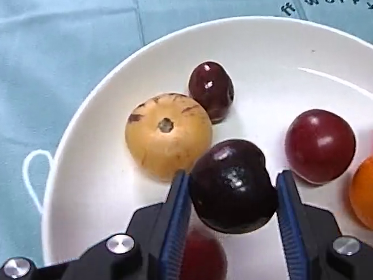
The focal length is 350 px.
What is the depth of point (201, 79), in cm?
19.4
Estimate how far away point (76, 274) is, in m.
0.063
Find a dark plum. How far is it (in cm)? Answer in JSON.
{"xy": [233, 187], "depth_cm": 11.3}
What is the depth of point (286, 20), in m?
0.232
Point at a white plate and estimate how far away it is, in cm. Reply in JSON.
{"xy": [96, 128], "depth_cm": 17.4}
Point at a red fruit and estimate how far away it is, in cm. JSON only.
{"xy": [199, 270], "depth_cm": 13.0}
